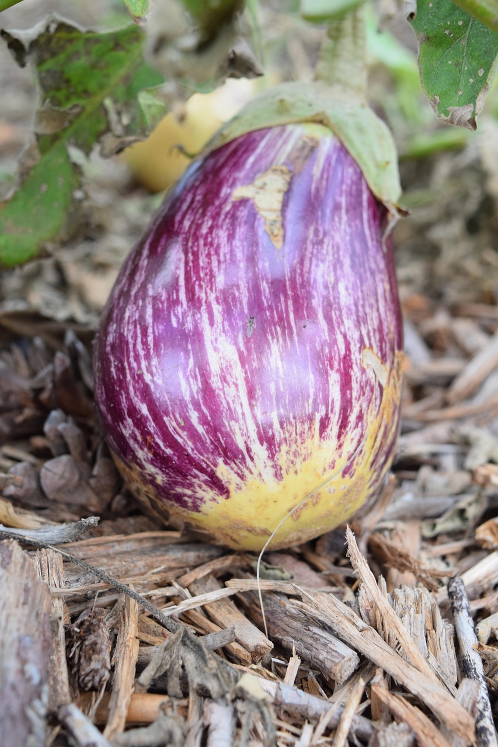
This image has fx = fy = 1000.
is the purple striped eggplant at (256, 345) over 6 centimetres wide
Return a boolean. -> True
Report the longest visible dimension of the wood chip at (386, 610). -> It's 5.2 centimetres long.
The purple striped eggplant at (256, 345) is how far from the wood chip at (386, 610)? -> 8.8 centimetres
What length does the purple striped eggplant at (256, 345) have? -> About 13.3 centimetres.
